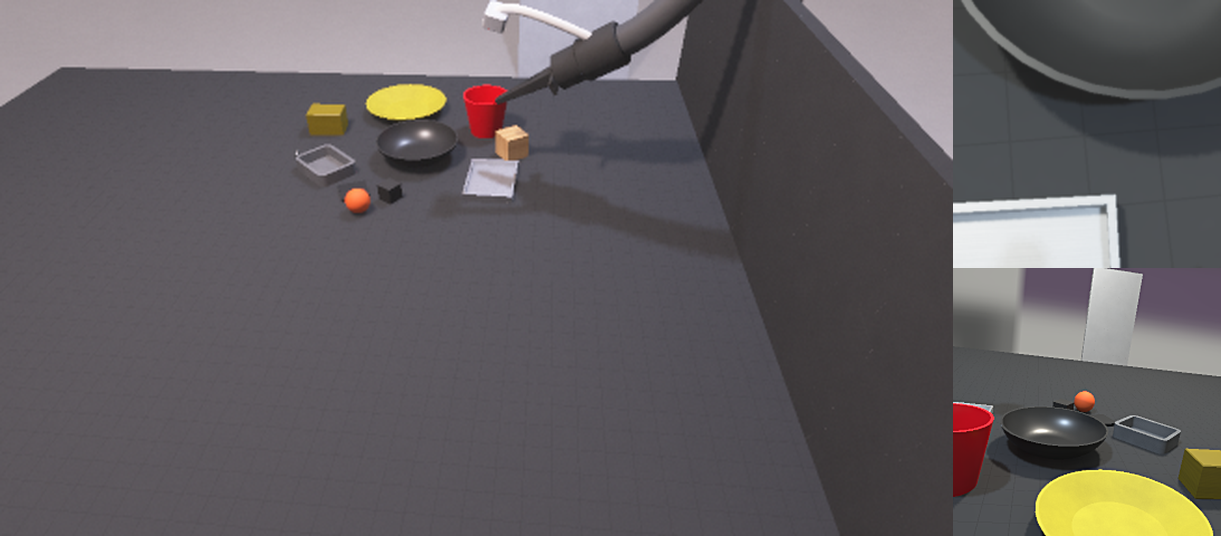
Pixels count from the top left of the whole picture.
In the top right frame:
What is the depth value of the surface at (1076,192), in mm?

256 millimeters

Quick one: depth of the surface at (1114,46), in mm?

266 millimeters

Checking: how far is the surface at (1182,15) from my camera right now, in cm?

27.2 centimeters

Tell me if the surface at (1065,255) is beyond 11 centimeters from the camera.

yes

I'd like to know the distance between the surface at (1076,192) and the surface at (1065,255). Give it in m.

0.025 meters

